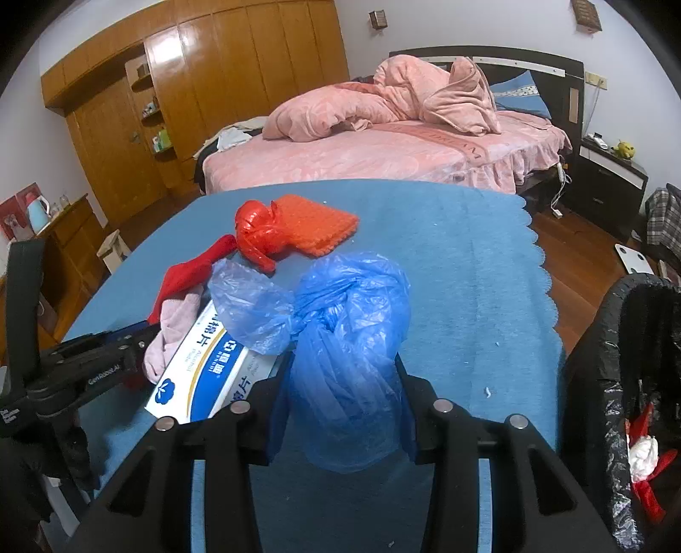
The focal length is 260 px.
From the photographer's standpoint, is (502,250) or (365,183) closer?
(502,250)

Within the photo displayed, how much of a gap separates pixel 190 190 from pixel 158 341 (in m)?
3.08

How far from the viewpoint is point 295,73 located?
7.493ft

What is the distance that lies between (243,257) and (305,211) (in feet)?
0.27

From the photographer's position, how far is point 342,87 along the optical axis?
1.02 m

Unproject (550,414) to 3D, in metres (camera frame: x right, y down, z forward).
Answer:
(0.126, 0.074, 0.106)

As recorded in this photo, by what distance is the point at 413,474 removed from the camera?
103mm

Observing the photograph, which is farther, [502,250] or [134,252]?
[134,252]

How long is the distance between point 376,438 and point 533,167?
1.32 metres

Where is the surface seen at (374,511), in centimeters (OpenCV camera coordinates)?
(1.6, 10.6, 9.2)

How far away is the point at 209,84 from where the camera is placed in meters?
1.86

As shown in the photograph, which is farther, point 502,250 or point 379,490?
point 502,250

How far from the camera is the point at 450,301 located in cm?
17.9

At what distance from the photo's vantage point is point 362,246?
0.24 m

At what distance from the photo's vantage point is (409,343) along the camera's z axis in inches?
6.32

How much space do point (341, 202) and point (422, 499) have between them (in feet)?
1.01

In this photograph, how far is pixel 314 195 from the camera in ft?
1.13

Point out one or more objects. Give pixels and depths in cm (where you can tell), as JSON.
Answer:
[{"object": "red plastic bag", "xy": [256, 234], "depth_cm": 22.0}, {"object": "black-lined trash bin", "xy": [617, 340]}, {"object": "knotted blue plastic bag", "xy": [349, 340], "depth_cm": 9.8}, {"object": "pink bed", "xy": [383, 148], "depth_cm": 65.8}, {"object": "cover", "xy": [486, 392], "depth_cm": 12.6}]
